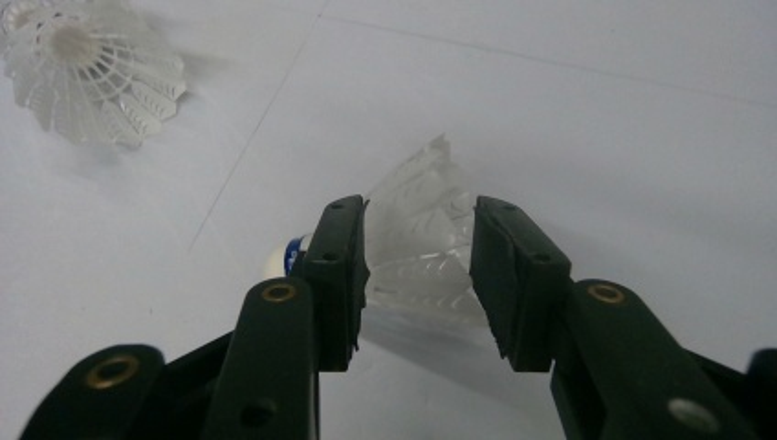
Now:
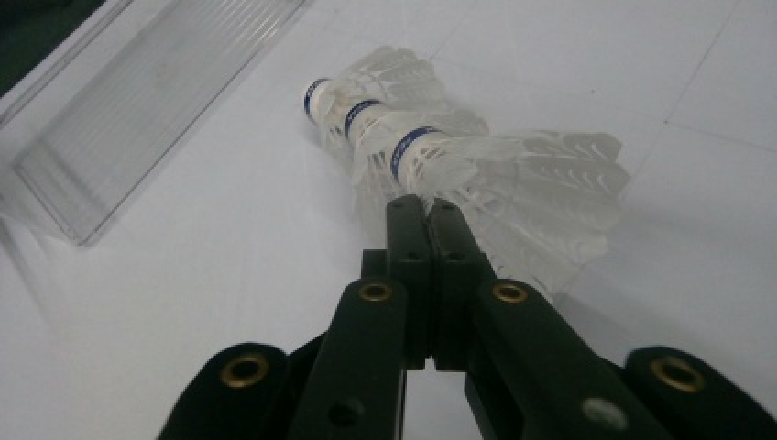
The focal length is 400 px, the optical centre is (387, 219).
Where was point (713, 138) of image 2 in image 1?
[350, 23]
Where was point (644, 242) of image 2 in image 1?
[300, 105]
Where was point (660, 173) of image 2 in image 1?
[314, 53]
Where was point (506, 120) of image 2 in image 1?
[206, 29]
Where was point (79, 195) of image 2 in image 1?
out of view
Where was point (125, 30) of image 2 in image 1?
out of view
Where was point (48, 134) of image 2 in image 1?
out of view
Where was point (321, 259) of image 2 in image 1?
[43, 172]
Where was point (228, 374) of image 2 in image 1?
on the gripper
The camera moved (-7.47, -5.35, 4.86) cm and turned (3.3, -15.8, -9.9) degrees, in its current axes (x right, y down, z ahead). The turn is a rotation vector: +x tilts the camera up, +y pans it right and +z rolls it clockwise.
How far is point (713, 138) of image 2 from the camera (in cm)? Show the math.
Same point in image 1: (350, 23)
Lens distortion: small
Corrected for the turn = (350, 23) rotated by (-3.3, 15.8, 9.9) degrees = (493, 53)
Parallax in x = 493 - 713 = -220 px
Pixels from centre = 493 - 387 = 106 px
Depth = (focal length * move right - pixels from centre * move ahead) / parallax = (400 * (-7.47) - 106 * 4.86) / (-220) = (-2988 - 515.16) / (-220) = -3503.16 / (-220) = 15.9 cm
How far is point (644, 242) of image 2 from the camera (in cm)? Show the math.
Same point in image 1: (300, 105)
Lens distortion: small
Corrected for the turn = (300, 105) rotated by (-3.3, 15.8, 9.9) degrees = (430, 128)
Parallax in x = 430 - 644 = -214 px
Pixels from centre = 430 - 387 = 43 px
Depth = (focal length * move right - pixels from centre * move ahead) / parallax = (400 * (-7.47) - 43 * 4.86) / (-214) = (-2988 - 208.98) / (-214) = -3196.98 / (-214) = 14.9 cm
